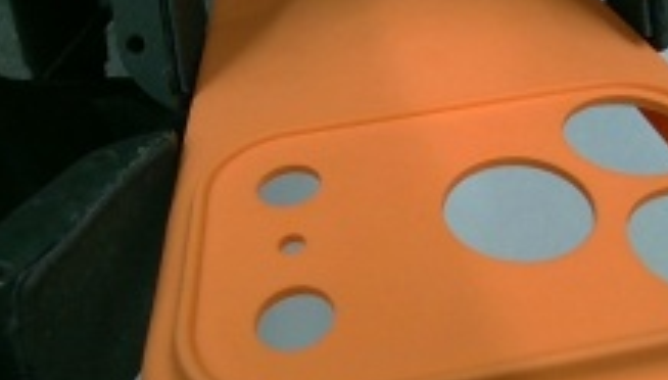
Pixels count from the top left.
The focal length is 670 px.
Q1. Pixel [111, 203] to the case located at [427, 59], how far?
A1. My estimate is 0.046 meters.

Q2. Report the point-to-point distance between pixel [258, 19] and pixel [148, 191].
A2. Somewhere around 0.038 meters.

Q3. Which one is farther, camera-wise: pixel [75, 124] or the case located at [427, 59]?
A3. Farther: pixel [75, 124]

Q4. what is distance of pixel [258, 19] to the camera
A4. Around 0.115 meters.

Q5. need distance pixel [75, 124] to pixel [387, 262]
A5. The distance is about 0.323 meters.

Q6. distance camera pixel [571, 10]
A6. The depth is 0.102 meters.

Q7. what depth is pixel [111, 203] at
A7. 0.084 meters from the camera.

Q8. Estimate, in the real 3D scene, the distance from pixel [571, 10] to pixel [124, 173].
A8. Somewhere around 0.071 meters.

